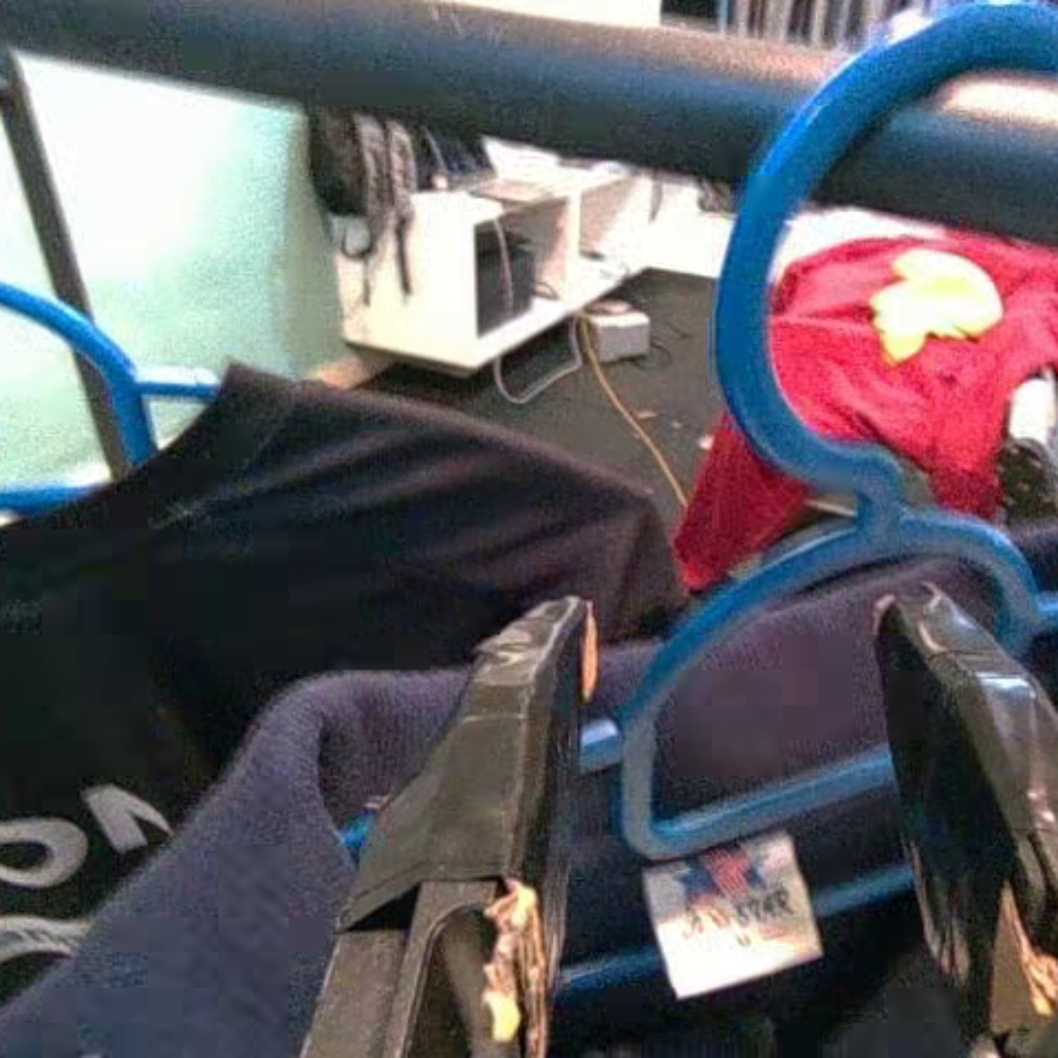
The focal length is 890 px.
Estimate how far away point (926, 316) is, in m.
1.19
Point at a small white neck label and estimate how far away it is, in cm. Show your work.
Position in the image: (730, 918)
Opposite edges: (656, 938), (808, 894)
Apparent span = √((808 − 656)² + (938 − 894)²) = 158 px
Real span ≈ 3.3 cm
Distance from the camera = focal length × real span / apparent span = 890 × 3.3 / 158 = 18.6 cm
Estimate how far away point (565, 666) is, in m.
0.09
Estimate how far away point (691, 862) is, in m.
0.18
